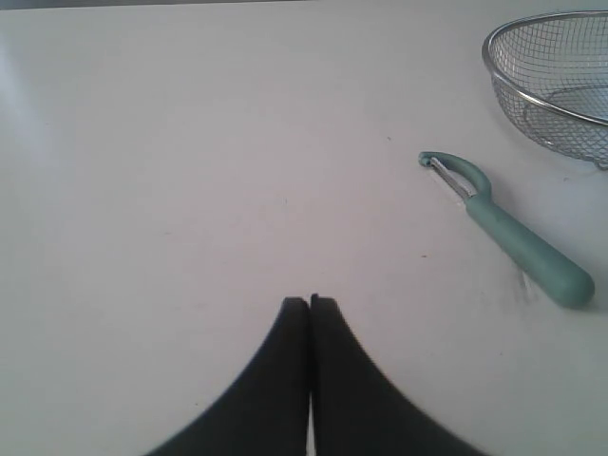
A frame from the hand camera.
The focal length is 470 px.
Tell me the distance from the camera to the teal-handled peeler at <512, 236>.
That's 0.293 metres.

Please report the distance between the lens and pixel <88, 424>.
About 0.219 metres from the camera.

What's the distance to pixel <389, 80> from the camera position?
That's 0.480 metres.

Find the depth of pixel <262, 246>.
0.304 metres from the camera.

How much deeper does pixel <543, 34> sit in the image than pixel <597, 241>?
Around 0.157 metres, I think.

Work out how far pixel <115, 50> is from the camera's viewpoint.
The depth is 0.531 metres.

